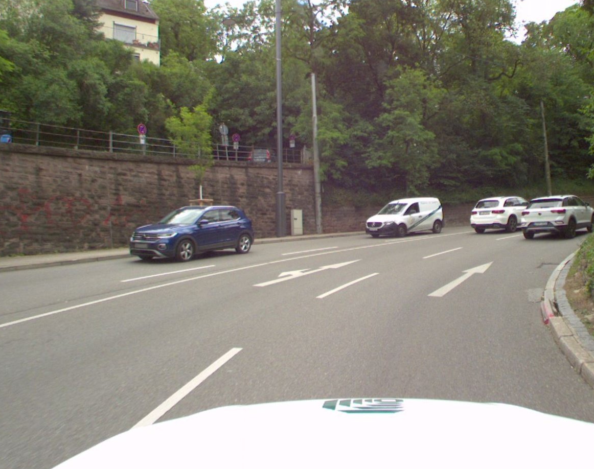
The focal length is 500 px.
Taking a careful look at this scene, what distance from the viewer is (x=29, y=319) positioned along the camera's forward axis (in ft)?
24.5

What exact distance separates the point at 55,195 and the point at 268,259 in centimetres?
892

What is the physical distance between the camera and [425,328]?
6.22 meters

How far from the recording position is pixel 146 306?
817cm

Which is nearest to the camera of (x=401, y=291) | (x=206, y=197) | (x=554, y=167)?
(x=401, y=291)

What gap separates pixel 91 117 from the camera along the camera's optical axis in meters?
28.4

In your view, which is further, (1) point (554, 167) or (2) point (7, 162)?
(1) point (554, 167)

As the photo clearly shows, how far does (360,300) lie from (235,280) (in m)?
3.46

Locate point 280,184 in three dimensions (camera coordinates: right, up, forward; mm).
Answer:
(-743, 2591, 26178)

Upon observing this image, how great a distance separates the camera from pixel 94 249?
19637 mm

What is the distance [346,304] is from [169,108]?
30.6 meters

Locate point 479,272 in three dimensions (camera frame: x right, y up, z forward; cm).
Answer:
(416, -84, 1082)

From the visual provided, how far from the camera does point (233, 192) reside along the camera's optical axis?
83.4ft

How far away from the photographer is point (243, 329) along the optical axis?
661cm

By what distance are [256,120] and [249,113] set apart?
44.9 inches

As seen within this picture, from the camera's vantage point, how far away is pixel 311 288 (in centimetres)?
942

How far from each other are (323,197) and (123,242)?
12.7 meters

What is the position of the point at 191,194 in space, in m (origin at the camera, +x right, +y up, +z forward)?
(-4.69, 1.84, 23.61)

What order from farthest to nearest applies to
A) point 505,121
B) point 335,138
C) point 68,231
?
point 505,121, point 335,138, point 68,231

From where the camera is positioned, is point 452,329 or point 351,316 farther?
point 351,316

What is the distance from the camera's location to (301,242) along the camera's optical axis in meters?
21.3

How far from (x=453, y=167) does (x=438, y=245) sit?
20504 mm
